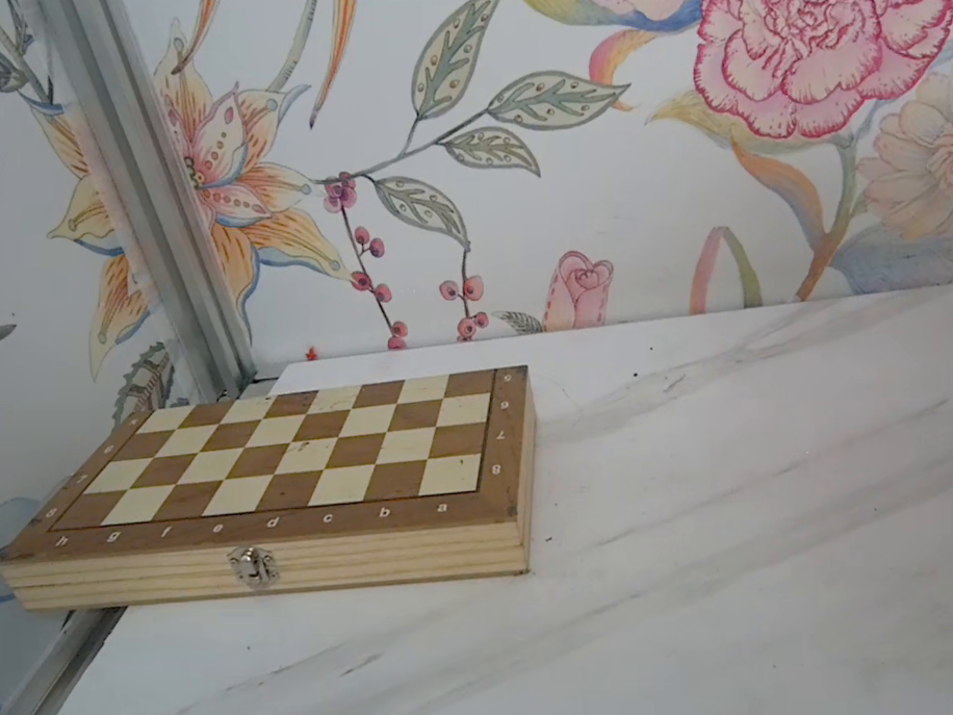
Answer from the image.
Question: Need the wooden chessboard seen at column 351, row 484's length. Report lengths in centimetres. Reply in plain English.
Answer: It's 24.0 cm long.

